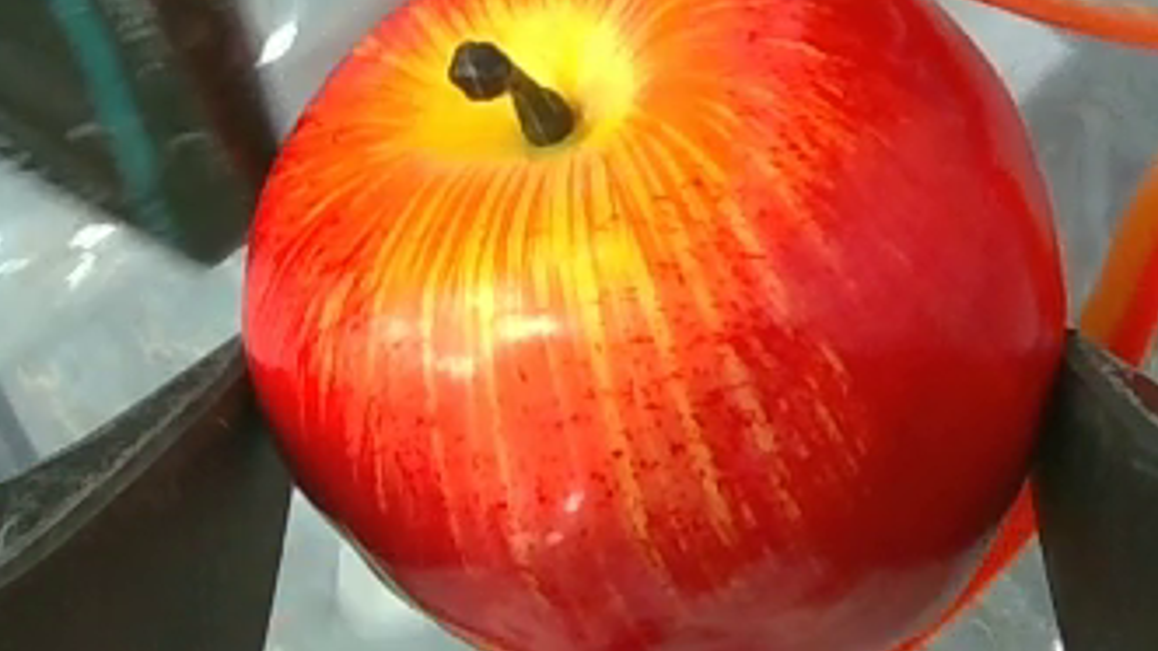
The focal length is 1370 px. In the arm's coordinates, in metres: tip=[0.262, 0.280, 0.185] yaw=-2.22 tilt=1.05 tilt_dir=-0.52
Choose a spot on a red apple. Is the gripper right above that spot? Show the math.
Red apple: at (655, 264)
Going straight down, the gripper lands at: (664, 368)
Error right in the picture ≈ 0.008 m
Error up in the picture ≈ 0.007 m
Picture right, in the arm's axes = (cos(yaw), sin(yaw)) = (cos(-2.22), sin(-2.22)) = (-0.605, -0.797)
Picture up, in the arm's axes = (-sin(yaw), cos(yaw)) = (0.797, -0.605)
Move = error right · picture right + error up · picture up = 0.008 · (-0.605, -0.797) + 0.007 · (0.797, -0.605) = (0.001, -0.011) m
Goal = tip + move = (0.262, 0.280) + (0.001, -0.011) = (0.263, 0.269) m
Distance to move = √(0.001² + (-0.011)²) = 0.011 m
Lined up (within 0.02 m)? 0.011 < 0.02, so yes
